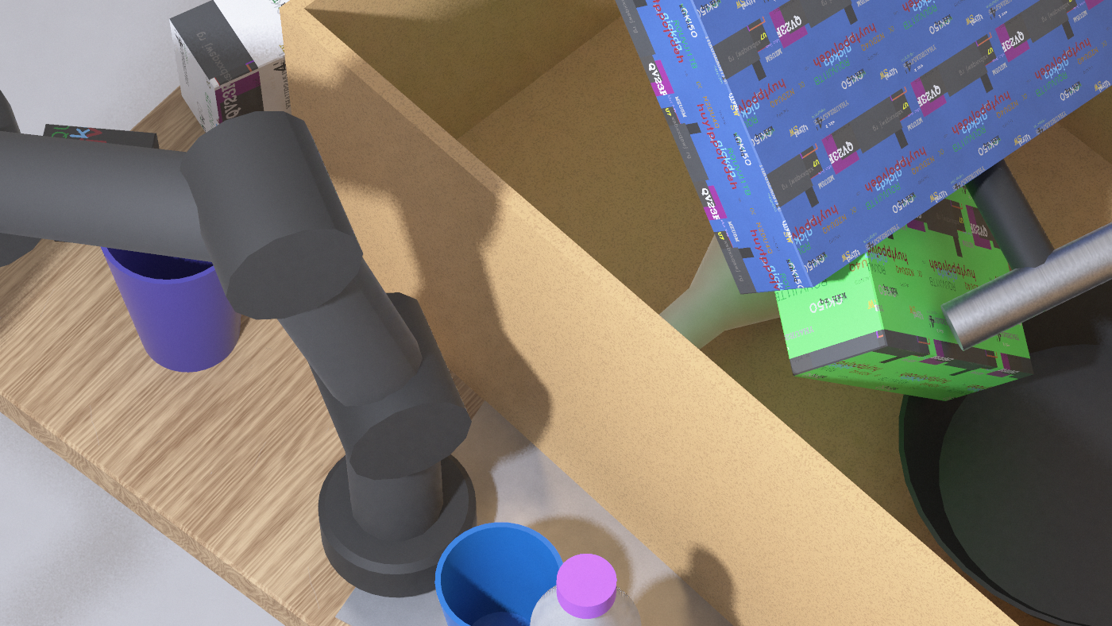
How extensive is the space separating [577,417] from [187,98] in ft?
1.203

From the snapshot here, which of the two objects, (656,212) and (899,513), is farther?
(656,212)

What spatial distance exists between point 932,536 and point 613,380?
23.0 centimetres

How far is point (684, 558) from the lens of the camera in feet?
5.621

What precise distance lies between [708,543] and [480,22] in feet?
1.169

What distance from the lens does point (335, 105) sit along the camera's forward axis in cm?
170.0

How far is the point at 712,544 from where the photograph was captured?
167.1cm

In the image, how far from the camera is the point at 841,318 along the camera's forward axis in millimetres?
1591

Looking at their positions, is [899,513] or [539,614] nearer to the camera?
[539,614]

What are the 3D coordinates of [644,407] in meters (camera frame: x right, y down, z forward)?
(0.047, 0.049, 1.628)

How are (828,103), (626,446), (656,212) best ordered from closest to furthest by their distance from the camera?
(828,103) → (626,446) → (656,212)

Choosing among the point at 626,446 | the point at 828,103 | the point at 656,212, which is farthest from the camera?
the point at 656,212

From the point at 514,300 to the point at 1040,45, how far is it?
0.315 meters

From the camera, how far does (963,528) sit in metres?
1.745

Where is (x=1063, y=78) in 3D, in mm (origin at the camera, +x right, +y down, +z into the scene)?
(274, -127, 1677)

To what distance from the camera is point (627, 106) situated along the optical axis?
1.913 meters

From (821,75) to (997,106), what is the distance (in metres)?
0.124

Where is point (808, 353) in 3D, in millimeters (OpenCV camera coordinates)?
(130, 21, 1599)

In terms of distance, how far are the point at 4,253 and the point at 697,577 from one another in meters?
0.424

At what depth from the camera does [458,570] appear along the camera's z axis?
5.477 feet

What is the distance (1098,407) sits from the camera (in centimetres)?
178.8

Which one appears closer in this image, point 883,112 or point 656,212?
point 883,112

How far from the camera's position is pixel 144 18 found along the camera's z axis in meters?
3.056
